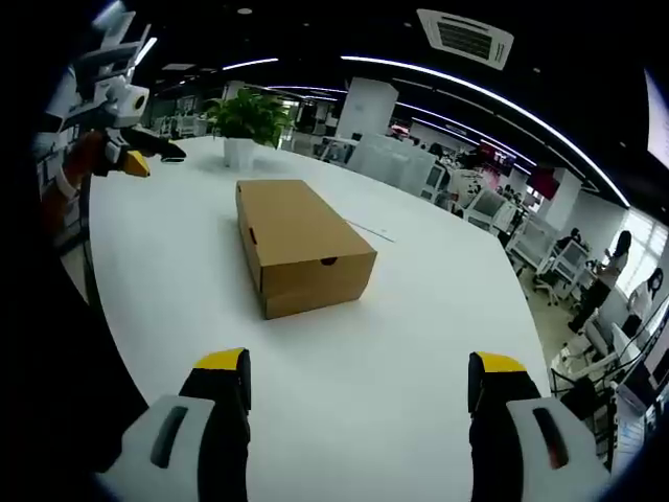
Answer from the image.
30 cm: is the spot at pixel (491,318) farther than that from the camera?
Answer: Yep
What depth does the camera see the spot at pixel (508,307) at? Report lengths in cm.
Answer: 44.8
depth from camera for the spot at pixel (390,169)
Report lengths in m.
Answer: 1.135
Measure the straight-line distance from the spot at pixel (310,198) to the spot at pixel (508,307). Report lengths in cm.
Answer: 54.4
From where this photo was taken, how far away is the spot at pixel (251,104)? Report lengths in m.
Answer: 0.621
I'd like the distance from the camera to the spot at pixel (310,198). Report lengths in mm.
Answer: 412
